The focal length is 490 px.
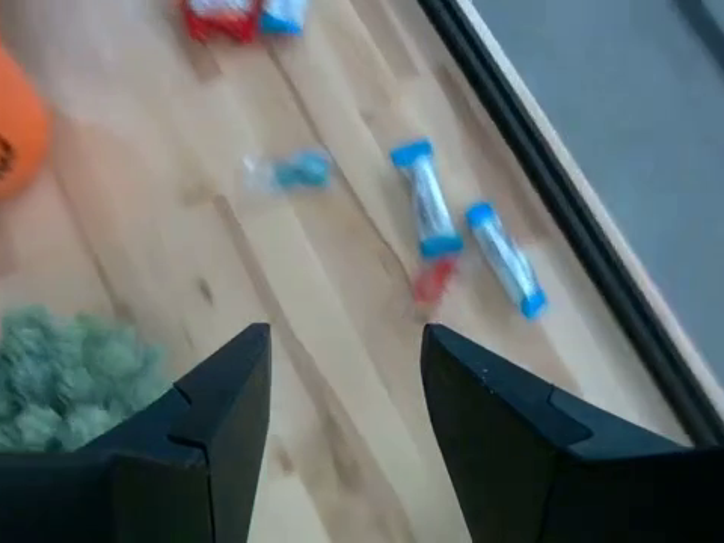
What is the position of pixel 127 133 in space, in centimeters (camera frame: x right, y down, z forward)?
(-20.0, -11.8, 39.9)

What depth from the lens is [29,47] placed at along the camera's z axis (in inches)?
15.98

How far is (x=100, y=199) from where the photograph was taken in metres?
0.387

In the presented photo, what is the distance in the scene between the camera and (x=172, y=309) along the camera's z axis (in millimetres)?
376

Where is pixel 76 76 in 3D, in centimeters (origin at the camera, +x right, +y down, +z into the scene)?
(-25.0, -17.2, 40.4)

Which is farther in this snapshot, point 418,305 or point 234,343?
point 418,305

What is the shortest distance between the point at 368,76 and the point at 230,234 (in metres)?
0.181

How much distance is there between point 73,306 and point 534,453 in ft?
1.299

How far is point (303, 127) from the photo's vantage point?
1.347 feet

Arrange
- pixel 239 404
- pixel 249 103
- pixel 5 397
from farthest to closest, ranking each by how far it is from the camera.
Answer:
1. pixel 249 103
2. pixel 5 397
3. pixel 239 404

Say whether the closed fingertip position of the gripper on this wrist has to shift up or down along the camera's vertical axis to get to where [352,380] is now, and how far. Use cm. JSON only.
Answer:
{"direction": "down", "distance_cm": 6.6}

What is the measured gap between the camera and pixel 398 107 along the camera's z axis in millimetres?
420

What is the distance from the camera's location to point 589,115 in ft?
4.427

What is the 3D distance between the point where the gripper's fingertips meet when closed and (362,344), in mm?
276

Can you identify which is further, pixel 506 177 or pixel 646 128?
pixel 646 128

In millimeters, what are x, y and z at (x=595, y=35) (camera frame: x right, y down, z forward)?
(632, -646, 1398)

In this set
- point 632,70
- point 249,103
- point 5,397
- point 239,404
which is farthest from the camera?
point 632,70

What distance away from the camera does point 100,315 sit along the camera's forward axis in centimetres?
37.1

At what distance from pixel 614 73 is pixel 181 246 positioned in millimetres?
1389

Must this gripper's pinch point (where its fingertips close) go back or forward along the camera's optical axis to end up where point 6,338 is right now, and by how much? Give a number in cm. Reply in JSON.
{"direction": "forward", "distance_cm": 16.2}

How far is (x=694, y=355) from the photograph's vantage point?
392 millimetres

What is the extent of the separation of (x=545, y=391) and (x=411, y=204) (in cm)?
33.7

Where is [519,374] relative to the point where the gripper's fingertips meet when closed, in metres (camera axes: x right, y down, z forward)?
(0.026, -0.001, -0.028)

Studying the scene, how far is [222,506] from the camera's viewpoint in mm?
67

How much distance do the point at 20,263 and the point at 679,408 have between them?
522 mm

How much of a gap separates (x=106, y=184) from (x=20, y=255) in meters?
0.090

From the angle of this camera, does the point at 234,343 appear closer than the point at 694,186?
Yes
